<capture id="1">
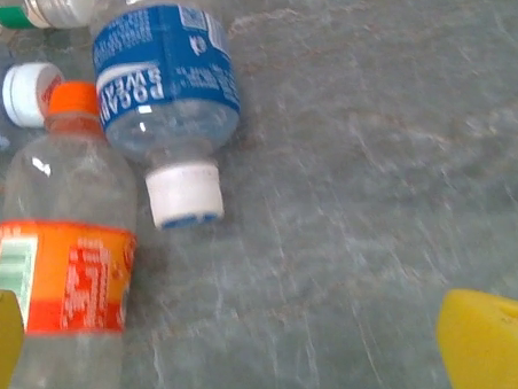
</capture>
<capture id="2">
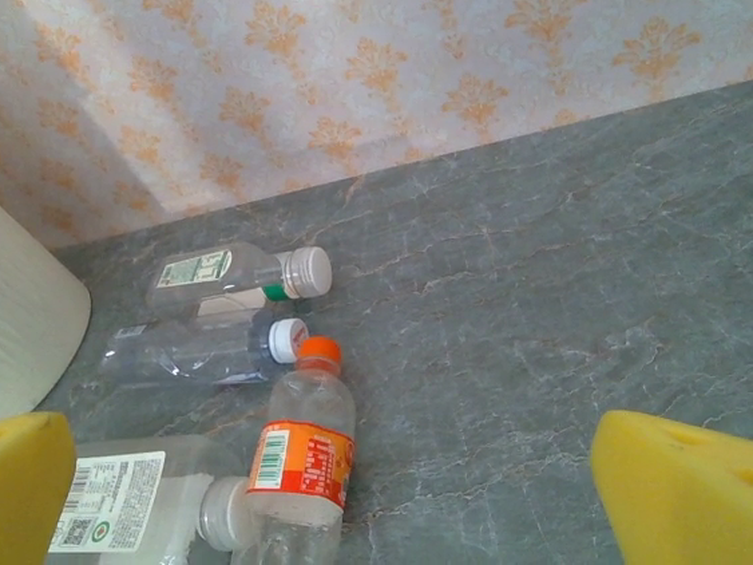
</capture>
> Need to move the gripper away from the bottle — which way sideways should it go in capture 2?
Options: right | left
right
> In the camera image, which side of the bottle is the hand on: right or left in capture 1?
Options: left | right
right
